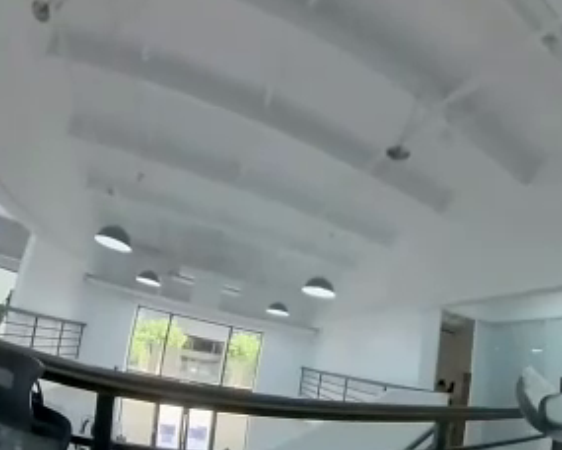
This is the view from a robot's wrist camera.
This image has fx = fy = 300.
The spot at pixel column 304, row 62 appears at a camera distance of 3.17 m.
In this photo, of the spot at pixel column 537, row 133 and the spot at pixel column 176, row 322, the more distant one is the spot at pixel column 176, row 322.
A straight line from the spot at pixel column 219, row 277 to the spot at pixel column 176, row 322 would be 1.61 m long.
Checking the spot at pixel column 219, row 277 against the spot at pixel column 505, row 389, the farther from the camera turns out to be the spot at pixel column 219, row 277.
The z-distance from the camera to the spot at pixel column 413, row 156 is 3.68 m.
